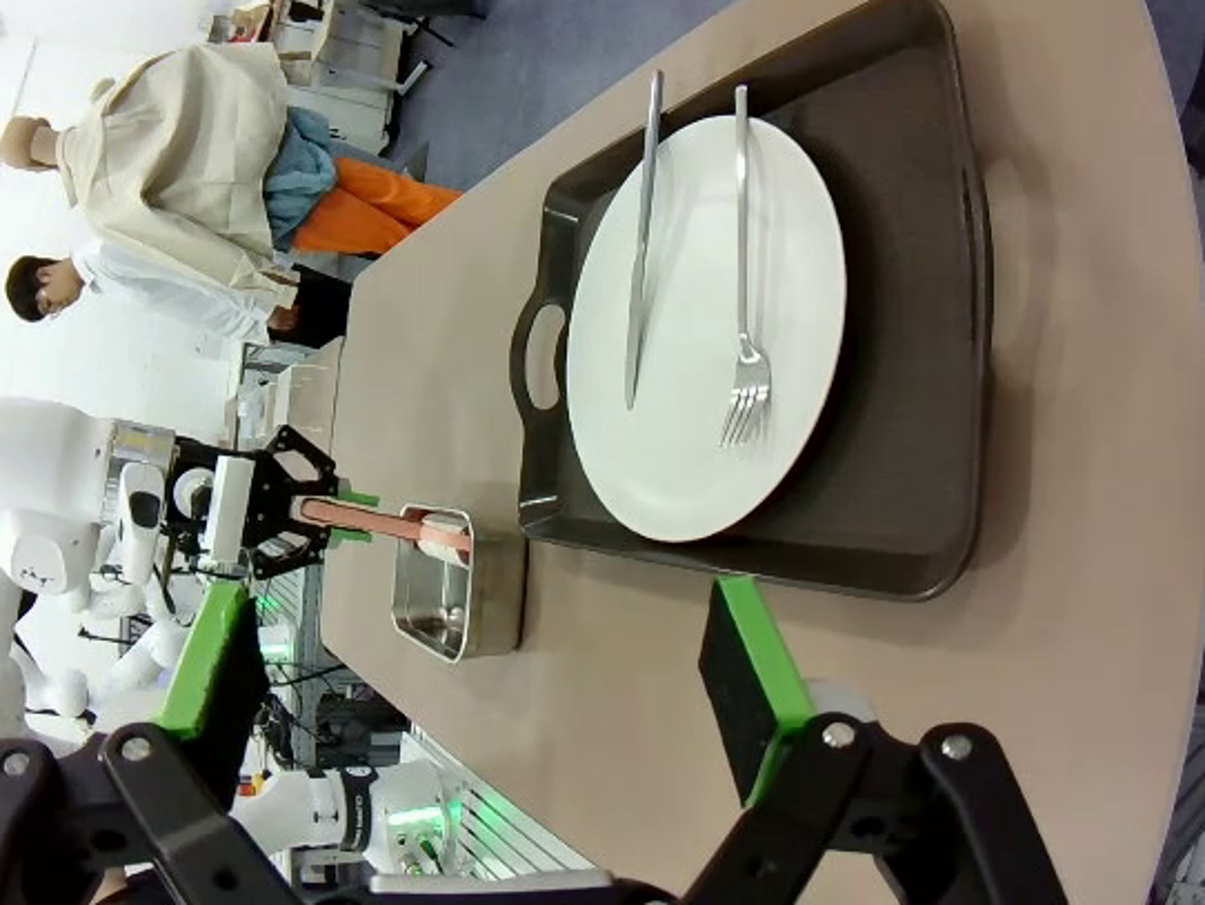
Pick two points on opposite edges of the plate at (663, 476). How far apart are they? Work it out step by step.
Physical size ~ 21.1 cm
Edge pixels: (661, 538), (735, 192)
Size in pixels = sqrt((735 - 661)**2 + (538 - 192)**2) = 354 px
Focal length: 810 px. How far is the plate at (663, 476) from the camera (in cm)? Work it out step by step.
Depth = focal length * physical size / size in pixels = 810 * 21.1 / 354 = 48.3 cm
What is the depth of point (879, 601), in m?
0.35
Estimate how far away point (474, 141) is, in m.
3.15
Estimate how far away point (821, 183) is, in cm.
38.9
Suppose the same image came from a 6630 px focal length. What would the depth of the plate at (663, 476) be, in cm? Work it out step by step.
Depth = focal length * physical size / size in pixels = 6630 * 21.1 / 354 = 395.2 cm
